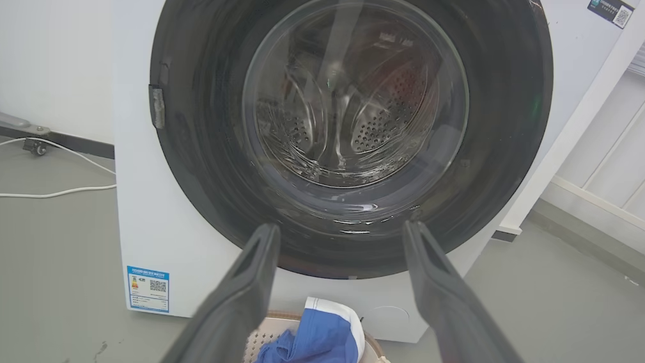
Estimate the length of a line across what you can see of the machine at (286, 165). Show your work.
True span ≈ 57.2 cm
Opposite edges: (116, 165), (530, 165)
Apparent span = 530 − 116 = 414 px
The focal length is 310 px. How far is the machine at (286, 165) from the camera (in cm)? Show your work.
Distance = focal length × true span / apparent span = 310 × 57.2 / 414 = 42.8 cm
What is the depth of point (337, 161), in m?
0.507
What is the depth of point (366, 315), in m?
0.646
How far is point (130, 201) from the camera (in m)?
0.457
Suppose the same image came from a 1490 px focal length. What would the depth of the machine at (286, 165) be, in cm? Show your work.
Distance = focal length × true span / apparent span = 1490 × 57.2 / 414 = 205.9 cm
